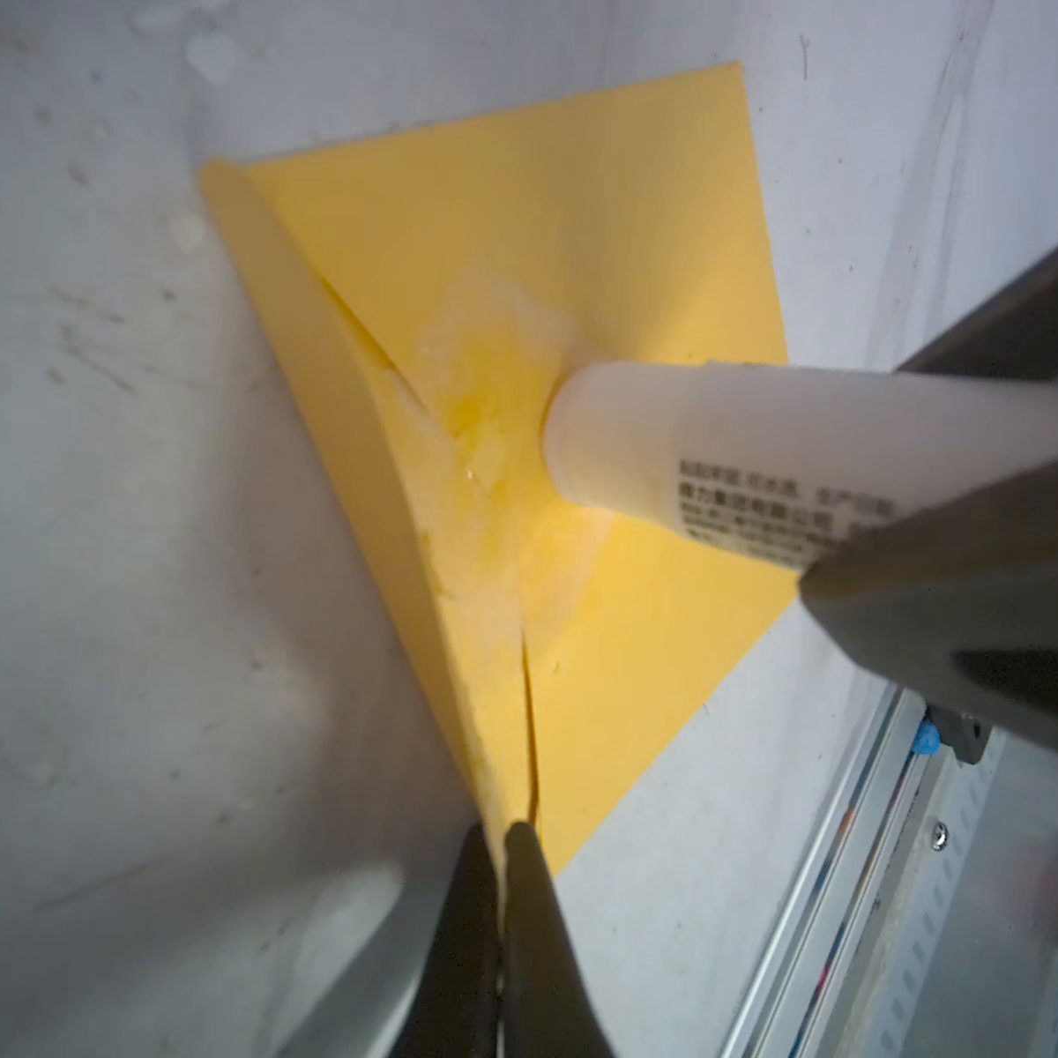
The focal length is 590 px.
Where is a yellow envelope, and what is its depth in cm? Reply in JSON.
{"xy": [463, 258], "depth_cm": 8.3}
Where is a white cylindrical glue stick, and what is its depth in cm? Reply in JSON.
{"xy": [769, 460], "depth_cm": 7.3}
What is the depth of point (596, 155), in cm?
9.6
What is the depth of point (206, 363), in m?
0.066
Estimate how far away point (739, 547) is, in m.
0.082
